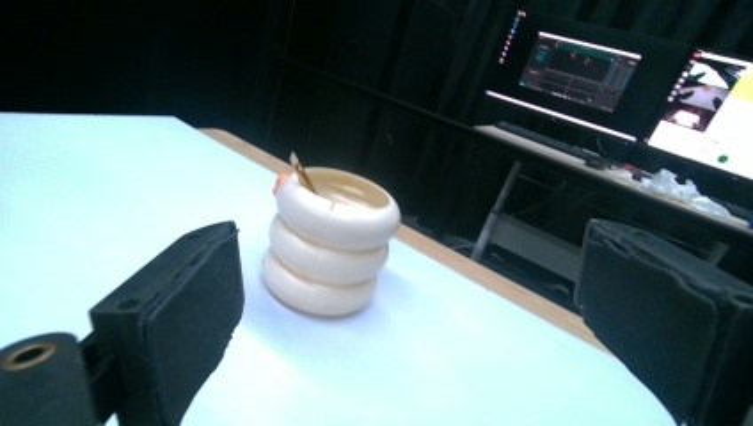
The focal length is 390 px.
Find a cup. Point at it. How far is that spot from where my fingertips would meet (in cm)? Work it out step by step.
Where the fingertips would meet: pixel (406, 235), depth ~ 11.2 cm
Cup: pixel (329, 242), depth ~ 28.5 cm
Forward = object depth - fingertip depth = 28.5 - 11.2 = 17.3 cm
Right of the fingertips ~ -4.3 cm
Down from the fingertips ~ 1.5 cm
Total distance = sqrt(forward**2 + right**2 + down**2) = sqrt(17.3**2 + (-4.3)**2 + 1.5**2) = 17.9 cm
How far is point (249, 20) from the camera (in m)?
1.47
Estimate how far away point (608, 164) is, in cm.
127.8
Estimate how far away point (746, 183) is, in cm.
130.6
